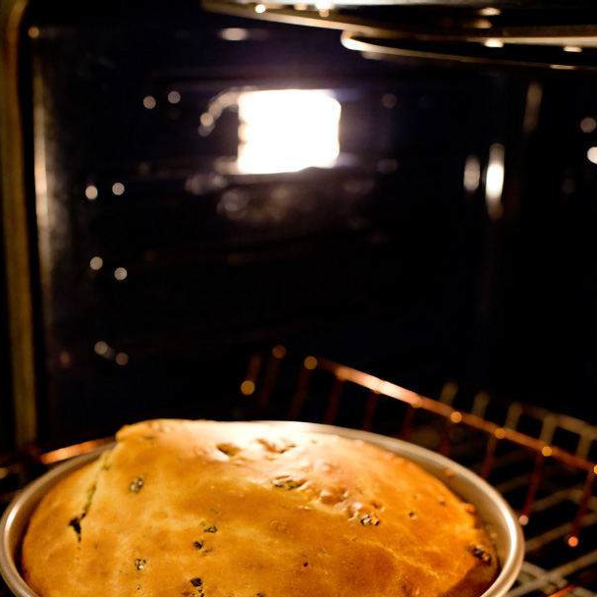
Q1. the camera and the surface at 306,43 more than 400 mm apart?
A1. yes

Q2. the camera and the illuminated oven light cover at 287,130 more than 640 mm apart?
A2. yes

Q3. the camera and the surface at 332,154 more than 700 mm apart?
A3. yes

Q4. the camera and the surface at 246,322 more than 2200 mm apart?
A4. no

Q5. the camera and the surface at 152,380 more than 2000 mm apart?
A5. no

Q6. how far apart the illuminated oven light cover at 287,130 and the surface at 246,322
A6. Around 0.140 m, point to point.

